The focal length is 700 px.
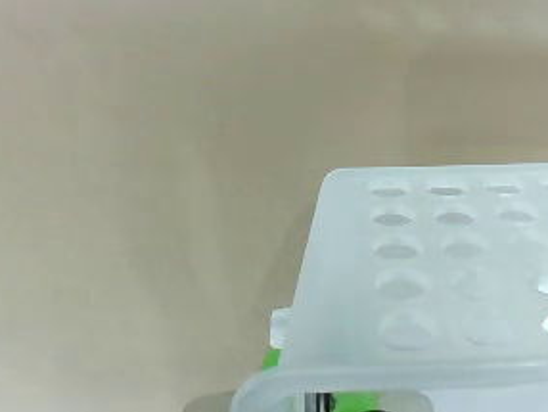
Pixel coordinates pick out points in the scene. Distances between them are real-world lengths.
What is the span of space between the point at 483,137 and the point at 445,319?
0.073 m

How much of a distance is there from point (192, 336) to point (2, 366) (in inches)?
3.16

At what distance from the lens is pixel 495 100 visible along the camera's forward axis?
15.6cm

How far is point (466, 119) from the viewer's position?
160mm

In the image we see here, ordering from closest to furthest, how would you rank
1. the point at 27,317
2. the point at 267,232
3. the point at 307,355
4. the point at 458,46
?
the point at 307,355 → the point at 458,46 → the point at 267,232 → the point at 27,317

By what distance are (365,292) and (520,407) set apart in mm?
119

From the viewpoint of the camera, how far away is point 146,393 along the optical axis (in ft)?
0.745

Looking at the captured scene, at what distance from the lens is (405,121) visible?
162mm

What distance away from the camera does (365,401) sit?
4.18 inches

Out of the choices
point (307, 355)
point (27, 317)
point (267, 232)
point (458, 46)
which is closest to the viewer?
point (307, 355)

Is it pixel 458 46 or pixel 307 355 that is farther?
pixel 458 46

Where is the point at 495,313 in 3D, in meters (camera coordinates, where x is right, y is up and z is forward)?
(0.033, -0.017, 0.100)

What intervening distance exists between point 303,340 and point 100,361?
140mm

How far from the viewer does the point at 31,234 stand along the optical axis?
0.199 metres

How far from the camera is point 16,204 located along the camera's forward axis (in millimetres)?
194

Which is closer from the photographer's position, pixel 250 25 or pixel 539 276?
pixel 539 276

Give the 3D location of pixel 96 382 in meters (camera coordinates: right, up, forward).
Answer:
(-0.061, -0.061, 0.229)

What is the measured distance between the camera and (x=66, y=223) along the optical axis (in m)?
0.194

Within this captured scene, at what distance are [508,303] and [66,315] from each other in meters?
0.153

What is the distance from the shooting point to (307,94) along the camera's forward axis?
0.532 feet

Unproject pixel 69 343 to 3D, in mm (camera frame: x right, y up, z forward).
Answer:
(-67, -46, 221)

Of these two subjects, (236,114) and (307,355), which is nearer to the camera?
(307,355)

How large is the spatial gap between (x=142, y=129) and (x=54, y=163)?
0.030 metres
